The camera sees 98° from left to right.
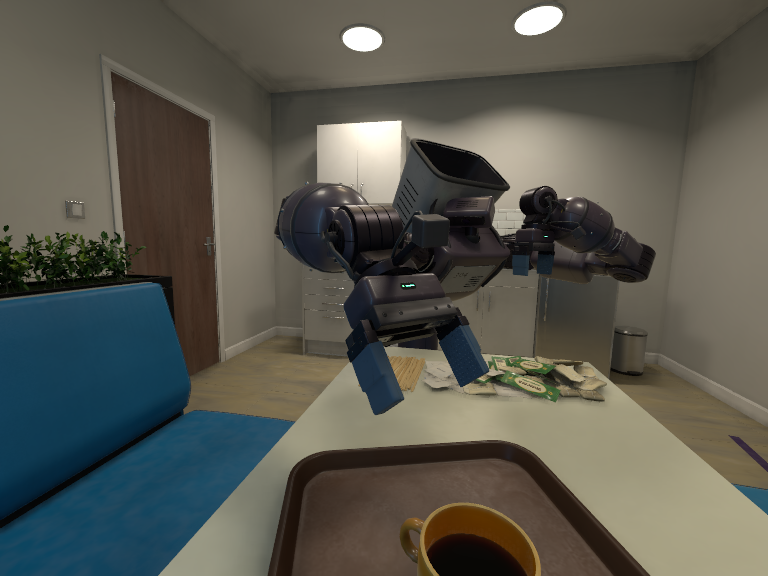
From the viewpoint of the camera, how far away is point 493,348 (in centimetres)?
280.0

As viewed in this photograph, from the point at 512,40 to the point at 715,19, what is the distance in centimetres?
130.3

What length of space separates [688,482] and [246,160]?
3525mm

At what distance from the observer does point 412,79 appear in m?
3.170

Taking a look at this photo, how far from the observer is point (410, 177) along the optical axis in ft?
3.515

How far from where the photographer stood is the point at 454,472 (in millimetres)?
430

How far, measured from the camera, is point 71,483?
935 millimetres

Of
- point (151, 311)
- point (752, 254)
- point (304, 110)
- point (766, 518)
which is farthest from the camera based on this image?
point (304, 110)

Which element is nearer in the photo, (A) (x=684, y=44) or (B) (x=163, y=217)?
(B) (x=163, y=217)

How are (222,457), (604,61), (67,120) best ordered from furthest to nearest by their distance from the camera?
1. (604,61)
2. (67,120)
3. (222,457)

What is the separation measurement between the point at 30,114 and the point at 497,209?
318.6cm

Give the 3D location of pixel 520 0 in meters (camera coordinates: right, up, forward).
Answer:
(0.868, 1.829, 2.131)

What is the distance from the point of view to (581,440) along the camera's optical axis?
1.680 ft

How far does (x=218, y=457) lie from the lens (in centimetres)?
100.9

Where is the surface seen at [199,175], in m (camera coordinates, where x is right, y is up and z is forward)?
(-1.428, 0.871, 2.592)

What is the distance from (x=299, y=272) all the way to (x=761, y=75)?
12.772 ft

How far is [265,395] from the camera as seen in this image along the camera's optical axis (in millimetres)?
2305

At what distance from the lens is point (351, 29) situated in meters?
2.428

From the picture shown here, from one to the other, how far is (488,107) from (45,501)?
366.6 cm

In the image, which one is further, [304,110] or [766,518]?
[304,110]

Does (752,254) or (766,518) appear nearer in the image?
(766,518)

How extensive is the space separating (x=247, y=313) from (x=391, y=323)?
3286 mm

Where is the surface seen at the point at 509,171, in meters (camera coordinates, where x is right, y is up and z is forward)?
(1.179, 1.094, 3.146)
